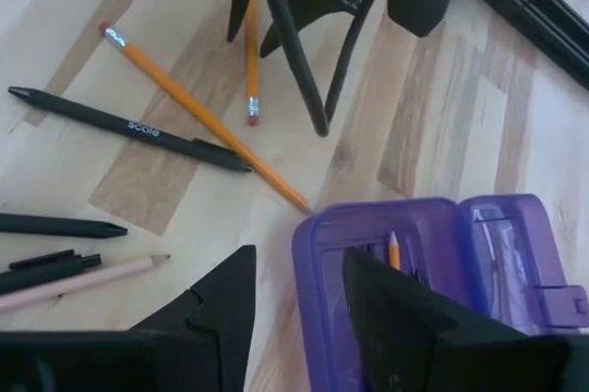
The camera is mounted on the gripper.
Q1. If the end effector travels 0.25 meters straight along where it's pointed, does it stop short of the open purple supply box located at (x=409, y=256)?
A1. no

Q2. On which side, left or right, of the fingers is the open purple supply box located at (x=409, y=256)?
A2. right

